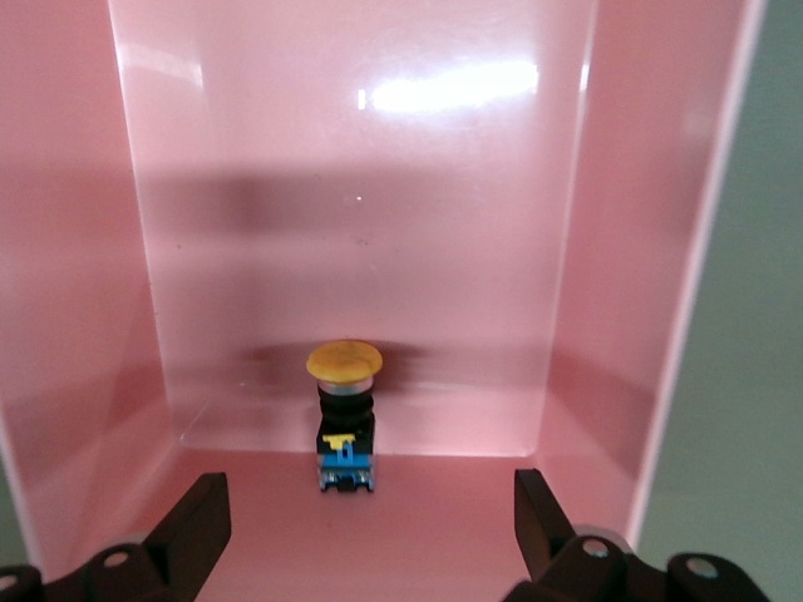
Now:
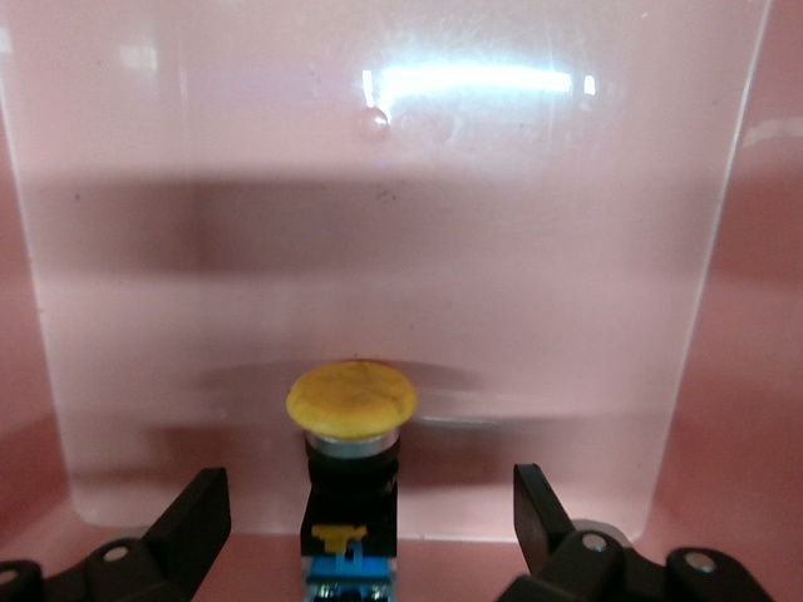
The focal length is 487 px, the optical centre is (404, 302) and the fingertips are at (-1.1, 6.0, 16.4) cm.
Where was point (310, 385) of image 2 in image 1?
[319, 355]
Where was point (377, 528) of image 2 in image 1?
[360, 436]
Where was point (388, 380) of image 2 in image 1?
[365, 351]
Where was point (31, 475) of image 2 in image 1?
[148, 401]
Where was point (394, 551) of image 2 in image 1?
[371, 451]
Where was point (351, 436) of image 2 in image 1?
[343, 381]
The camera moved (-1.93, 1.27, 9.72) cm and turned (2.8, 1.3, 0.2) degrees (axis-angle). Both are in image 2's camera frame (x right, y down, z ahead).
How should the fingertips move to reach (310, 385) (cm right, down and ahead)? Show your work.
Same point in image 1: (319, 355)
Lens distortion: small
With the camera's turn undone = (319, 355) rotated by (-2.8, -1.3, -0.2) degrees = (307, 380)
Disparity in y = 380 - 385 = -5 px, too small to triangulate
Depth by eye ~ 14.6 cm
Right of the camera = (x - centre x) * depth / focal length = (310 - 404) * 14.6 / 487 = -2.8 cm
Down from the camera = (y - centre y) * depth / focal length = (385 - 302) * 14.6 / 487 = 2.5 cm
Offset = (right, down, depth) - fingertips = (-2.8, 2.5, 14.6) - (-1.1, 6.0, 16.4) = (-1.7, -3.5, -1.8) cm
Between the fingers? no
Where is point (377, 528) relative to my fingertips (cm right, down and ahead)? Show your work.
Same point in image 1: (360, 436)
Lens distortion: small
With the camera's turn undone = (360, 436) rotated by (-2.8, -1.3, -0.2) degrees = (349, 462)
Disparity in y = 462 - 528 = -66 px
Pixels from centre = 462 - 302 = 160 px
Depth = (focal length * move down - pixels from centre * move ahead) / disparity = (487 * 1.27 - 160 * 9.72) / (-66) = (618.49 - 1555.2) / (-66) = -936.71 / (-66) = 14.2 cm
Right of the camera = (x - centre x) * depth / focal length = (377 - 404) * 14.2 / 487 = -0.8 cm
Down from the camera = (y - centre y) * depth / focal length = (528 - 302) * 14.2 / 487 = 6.6 cm
Offset = (right, down, depth) - fingertips = (-0.8, 6.6, 14.2) - (-1.1, 6.0, 16.4) = (0.3, 0.6, -2.2) cm
Between the fingers? yes
